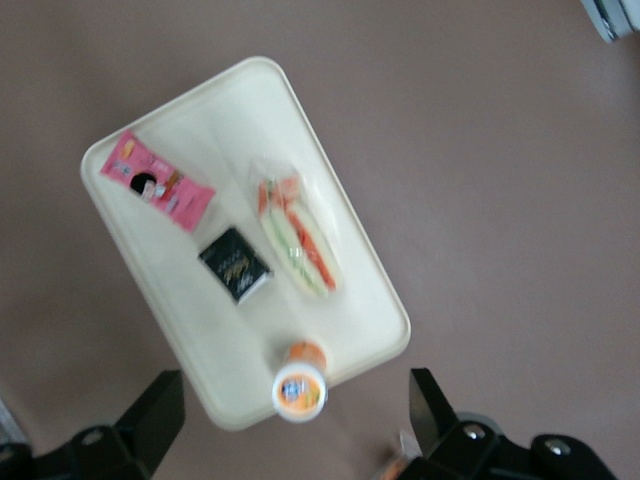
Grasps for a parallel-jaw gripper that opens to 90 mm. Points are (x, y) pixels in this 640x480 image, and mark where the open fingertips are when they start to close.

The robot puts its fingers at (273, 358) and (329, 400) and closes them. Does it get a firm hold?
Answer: Yes

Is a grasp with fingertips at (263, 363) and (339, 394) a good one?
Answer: Yes

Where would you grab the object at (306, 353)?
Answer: [[267, 373], [336, 386]]

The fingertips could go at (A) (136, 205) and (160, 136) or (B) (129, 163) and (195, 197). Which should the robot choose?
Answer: A

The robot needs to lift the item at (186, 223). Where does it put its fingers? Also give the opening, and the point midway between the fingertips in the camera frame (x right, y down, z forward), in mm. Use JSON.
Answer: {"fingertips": [[147, 206], [179, 156]], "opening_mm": 70, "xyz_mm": [-187, -68, 448]}

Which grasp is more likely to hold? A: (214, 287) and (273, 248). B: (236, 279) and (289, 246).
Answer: A

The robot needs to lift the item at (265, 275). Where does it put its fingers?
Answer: [[215, 282], [262, 242]]

